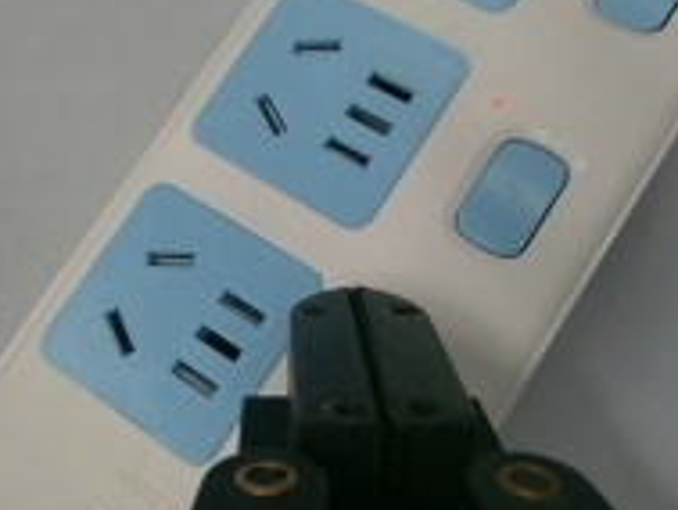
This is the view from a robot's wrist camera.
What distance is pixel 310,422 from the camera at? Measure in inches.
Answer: 2.9 in.
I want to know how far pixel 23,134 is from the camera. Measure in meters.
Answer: 0.165 m.
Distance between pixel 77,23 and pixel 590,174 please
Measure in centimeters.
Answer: 11.6 cm.
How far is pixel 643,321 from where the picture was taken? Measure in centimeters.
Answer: 14.1 cm.
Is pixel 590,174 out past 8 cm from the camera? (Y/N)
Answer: Y.
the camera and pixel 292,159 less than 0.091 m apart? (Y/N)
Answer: N.
